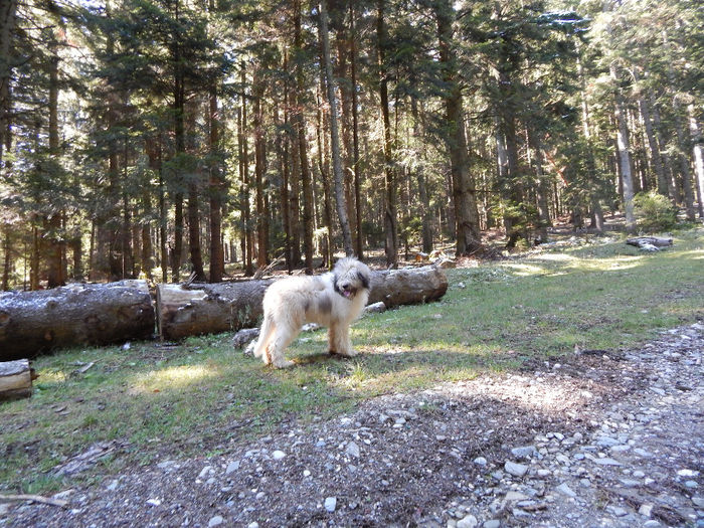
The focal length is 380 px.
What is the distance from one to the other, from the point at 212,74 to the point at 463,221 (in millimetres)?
13109

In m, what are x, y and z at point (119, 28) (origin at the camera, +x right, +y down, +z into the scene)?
(-7.67, -7.75, 12.48)

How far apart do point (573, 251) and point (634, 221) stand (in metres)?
8.23

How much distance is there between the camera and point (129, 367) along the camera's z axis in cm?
637

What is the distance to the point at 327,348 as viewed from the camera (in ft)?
21.6

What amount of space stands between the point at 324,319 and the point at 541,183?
20.2m

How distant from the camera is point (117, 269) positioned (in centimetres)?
1869

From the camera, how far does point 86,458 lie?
3.38m

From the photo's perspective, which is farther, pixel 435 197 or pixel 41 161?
pixel 435 197

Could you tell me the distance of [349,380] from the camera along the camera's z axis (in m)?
4.74

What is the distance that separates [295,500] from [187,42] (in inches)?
620

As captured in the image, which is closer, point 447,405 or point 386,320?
point 447,405

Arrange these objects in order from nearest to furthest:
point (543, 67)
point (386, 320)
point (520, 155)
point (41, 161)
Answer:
point (386, 320) < point (41, 161) < point (543, 67) < point (520, 155)

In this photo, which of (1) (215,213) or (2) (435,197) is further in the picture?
(2) (435,197)

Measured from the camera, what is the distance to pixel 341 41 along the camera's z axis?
17.0 metres

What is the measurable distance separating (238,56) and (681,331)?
60.2ft

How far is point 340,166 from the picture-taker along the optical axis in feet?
45.3

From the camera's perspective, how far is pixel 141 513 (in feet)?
8.27

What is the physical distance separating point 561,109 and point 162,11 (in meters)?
20.7

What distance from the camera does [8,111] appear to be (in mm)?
13719

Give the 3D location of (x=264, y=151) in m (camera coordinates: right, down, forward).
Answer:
(-5.11, -6.54, 21.98)

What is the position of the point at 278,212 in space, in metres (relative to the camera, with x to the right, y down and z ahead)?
(-5.51, -3.82, 28.25)

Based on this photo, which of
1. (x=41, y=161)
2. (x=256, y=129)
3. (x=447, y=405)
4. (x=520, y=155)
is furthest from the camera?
(x=520, y=155)
